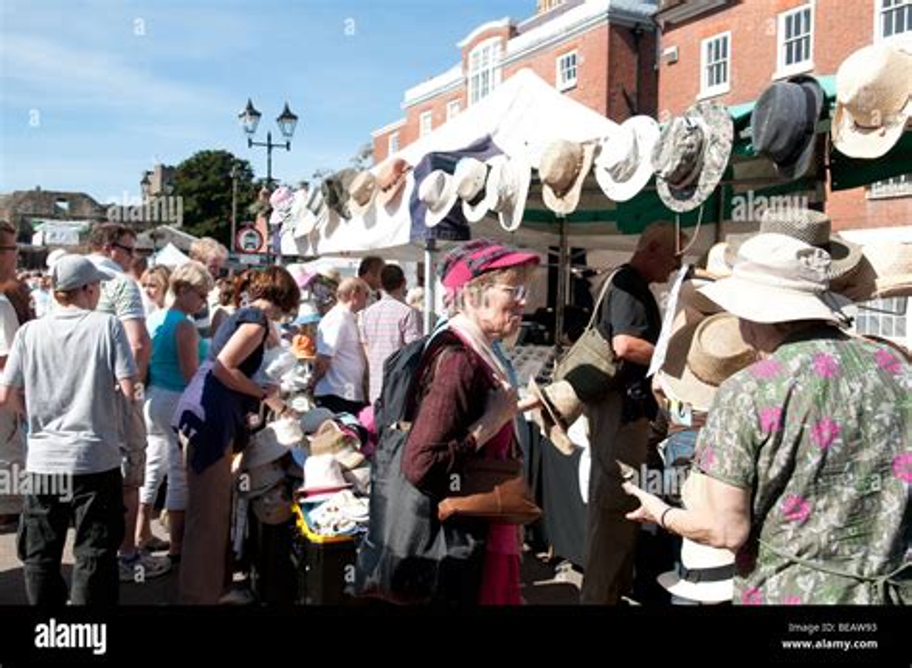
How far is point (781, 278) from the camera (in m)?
1.90
